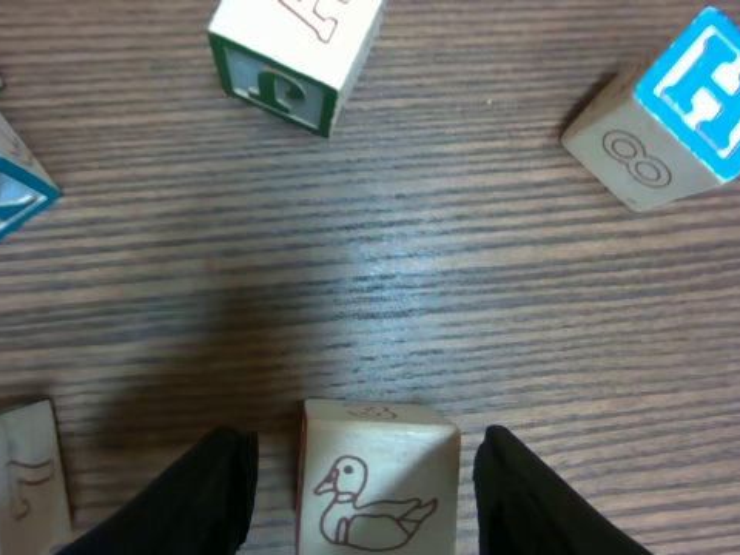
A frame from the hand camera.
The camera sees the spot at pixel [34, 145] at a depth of 4.7 inches.
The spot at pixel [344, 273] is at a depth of 5.0 inches.
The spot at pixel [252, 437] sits 4.7 inches from the camera.
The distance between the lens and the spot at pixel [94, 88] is 4.8 inches.
